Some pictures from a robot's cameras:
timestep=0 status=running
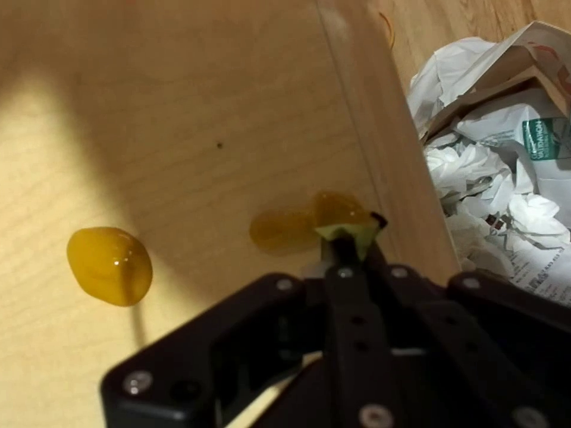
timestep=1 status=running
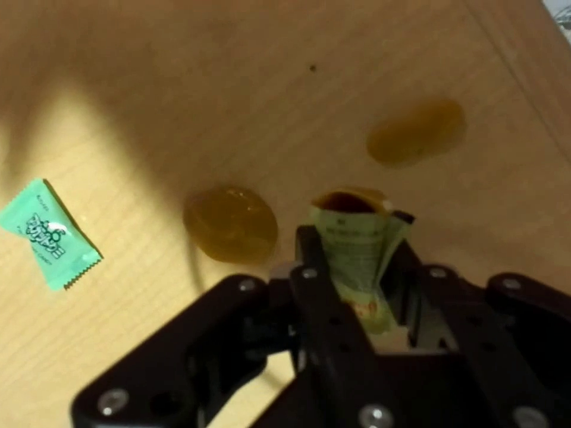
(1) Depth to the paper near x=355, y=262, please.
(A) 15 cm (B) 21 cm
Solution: A
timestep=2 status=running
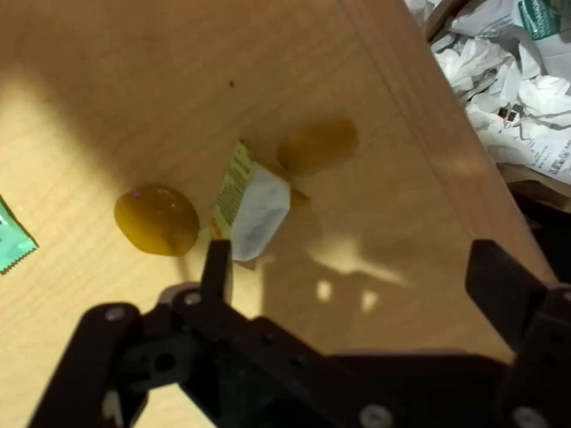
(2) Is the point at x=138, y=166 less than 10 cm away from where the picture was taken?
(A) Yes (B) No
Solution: B
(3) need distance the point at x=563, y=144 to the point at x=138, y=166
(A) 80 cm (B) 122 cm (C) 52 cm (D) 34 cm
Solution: C
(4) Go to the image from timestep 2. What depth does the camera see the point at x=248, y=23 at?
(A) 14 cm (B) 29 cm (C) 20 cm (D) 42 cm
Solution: C
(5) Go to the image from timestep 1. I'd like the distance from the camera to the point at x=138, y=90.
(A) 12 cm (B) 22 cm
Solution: B
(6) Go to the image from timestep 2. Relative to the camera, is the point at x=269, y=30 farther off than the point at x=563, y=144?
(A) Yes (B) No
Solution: B
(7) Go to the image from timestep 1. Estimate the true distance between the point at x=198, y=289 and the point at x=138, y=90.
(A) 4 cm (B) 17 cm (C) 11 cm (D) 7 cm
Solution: C
